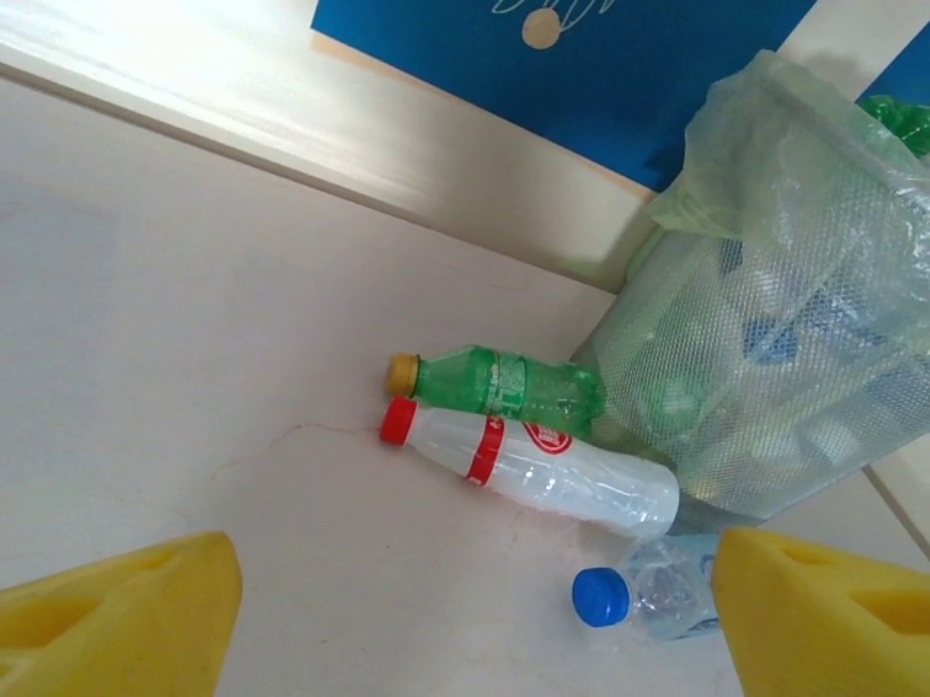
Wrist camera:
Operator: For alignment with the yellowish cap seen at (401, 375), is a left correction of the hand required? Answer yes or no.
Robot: Yes.
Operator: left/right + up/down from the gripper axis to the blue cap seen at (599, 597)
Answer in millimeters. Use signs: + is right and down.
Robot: 74, 201
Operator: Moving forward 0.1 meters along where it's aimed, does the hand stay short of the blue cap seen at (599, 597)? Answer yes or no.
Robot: Yes.
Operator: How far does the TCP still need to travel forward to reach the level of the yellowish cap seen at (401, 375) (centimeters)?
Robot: 27.8
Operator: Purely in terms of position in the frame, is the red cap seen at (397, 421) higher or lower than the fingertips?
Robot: Higher.
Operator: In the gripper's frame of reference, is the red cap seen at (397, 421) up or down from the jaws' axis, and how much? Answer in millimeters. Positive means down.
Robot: 128
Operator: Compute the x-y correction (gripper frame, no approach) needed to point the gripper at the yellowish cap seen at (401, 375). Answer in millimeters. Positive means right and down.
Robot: -48, 116
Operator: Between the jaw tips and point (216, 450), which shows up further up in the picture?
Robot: Point (216, 450).
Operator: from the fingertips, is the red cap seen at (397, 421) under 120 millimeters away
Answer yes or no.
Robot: No.
